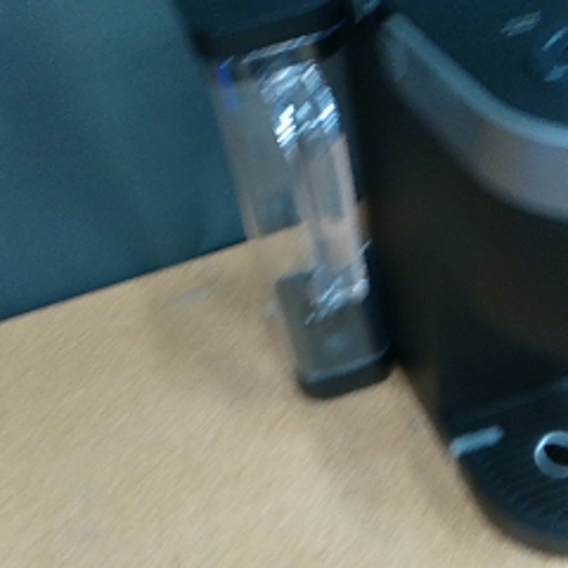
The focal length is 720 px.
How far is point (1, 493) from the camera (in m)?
0.536
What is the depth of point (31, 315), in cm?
66.6
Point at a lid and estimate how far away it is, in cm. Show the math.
Pixel: (226, 29)
Endpoints: (190, 29), (330, 29)
Span in pixels = 330 - 190 = 140 px
Real span ≈ 6.6 cm
Depth = focal length · real span / span in pixels = 720 · 6.6 / 140 = 33.9 cm
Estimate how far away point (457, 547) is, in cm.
45.7
